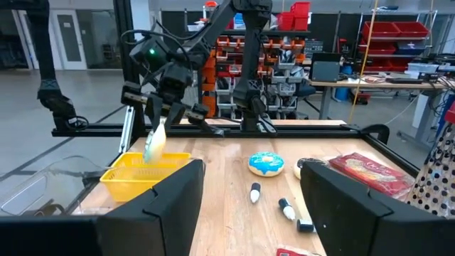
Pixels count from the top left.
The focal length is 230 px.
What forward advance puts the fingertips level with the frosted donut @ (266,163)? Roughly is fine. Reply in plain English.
The approach depth from the fingertips to the frosted donut @ (266,163) is about 0.37 m.
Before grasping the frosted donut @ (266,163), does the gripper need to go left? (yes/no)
no
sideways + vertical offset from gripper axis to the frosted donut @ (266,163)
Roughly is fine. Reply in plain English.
Aligning the claw with the frosted donut @ (266,163) in the gripper frame takes 0.08 m to the right and 0.21 m down.
